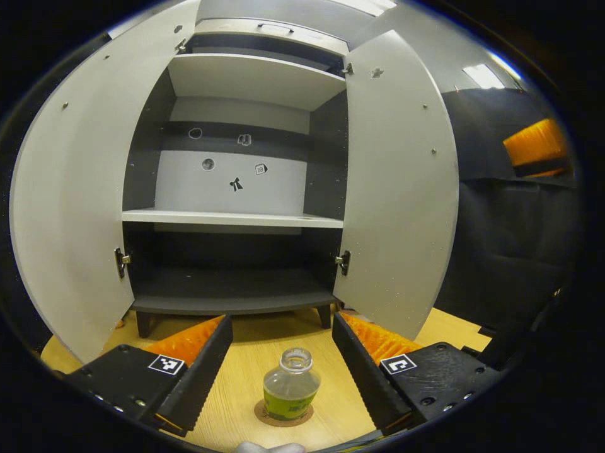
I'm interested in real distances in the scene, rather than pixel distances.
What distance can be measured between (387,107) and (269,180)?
1.433 ft

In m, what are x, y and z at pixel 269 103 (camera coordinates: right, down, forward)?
(-0.103, -0.473, 0.563)

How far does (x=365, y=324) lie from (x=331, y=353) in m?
0.36

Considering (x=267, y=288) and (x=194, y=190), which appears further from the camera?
(x=194, y=190)

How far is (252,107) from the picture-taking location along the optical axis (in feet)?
1.79

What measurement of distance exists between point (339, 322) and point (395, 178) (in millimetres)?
278

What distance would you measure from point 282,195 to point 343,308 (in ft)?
1.45

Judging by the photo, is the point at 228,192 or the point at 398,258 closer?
the point at 398,258

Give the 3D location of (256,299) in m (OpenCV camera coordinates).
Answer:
(-0.098, 0.179, 0.407)

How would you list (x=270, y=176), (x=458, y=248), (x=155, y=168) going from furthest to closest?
(x=458, y=248) → (x=270, y=176) → (x=155, y=168)

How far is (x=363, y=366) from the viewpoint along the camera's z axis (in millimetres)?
78

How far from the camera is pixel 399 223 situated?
11.91 inches

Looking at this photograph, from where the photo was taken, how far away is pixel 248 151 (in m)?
0.58

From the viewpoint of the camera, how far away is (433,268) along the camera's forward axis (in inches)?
9.37

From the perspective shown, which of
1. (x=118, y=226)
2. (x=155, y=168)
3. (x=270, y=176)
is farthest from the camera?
(x=270, y=176)

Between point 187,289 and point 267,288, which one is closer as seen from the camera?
point 187,289

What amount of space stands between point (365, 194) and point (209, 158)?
456mm

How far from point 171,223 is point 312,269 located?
444mm

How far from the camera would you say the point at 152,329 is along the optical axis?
1.124ft

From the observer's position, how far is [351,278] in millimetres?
405

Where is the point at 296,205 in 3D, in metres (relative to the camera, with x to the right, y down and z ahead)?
(-0.020, -0.081, 0.689)

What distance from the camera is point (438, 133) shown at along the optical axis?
0.22 meters

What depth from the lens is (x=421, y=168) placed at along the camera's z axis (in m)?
0.26
